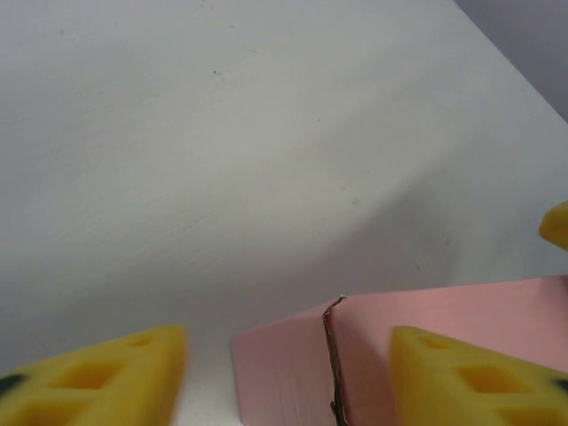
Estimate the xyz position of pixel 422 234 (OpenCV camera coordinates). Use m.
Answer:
(0.106, 0.016, 0.261)

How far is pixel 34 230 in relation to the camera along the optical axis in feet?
0.55

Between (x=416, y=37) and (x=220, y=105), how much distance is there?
0.26 metres

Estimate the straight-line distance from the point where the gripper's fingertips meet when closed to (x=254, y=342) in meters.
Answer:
0.07

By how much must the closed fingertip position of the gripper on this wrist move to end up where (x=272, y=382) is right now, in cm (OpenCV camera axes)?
(-0.6, 3.4, 4.7)

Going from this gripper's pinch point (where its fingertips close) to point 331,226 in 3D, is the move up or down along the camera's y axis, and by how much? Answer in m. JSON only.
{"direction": "up", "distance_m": 0.025}

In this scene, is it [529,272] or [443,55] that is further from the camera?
[443,55]

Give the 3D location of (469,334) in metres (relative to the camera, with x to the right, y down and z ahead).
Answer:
(0.062, 0.040, 0.114)

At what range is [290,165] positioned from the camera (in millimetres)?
240

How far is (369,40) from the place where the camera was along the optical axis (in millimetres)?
336

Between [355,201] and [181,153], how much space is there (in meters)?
0.12

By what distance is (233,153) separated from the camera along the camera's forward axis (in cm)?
22.7

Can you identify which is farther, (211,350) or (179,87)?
(179,87)

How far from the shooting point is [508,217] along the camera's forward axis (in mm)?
310

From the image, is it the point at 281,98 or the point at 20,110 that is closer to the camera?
the point at 20,110

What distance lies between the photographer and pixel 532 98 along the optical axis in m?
0.42

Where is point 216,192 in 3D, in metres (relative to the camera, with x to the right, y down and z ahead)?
(-0.039, -0.013, 0.211)

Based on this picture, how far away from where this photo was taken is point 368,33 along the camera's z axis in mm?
341

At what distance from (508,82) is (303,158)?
327mm

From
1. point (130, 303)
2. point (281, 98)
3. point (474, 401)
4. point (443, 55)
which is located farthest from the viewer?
point (443, 55)

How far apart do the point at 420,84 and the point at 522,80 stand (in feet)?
0.63

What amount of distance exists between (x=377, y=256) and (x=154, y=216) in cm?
14.6

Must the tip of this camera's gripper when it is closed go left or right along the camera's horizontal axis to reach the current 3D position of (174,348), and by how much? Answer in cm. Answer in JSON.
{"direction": "left", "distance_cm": 2.9}

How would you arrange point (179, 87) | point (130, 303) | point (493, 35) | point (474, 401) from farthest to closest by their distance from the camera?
point (493, 35)
point (179, 87)
point (130, 303)
point (474, 401)

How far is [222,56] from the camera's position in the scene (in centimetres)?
25.6

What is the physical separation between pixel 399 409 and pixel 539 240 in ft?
1.00

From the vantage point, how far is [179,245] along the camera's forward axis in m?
0.19
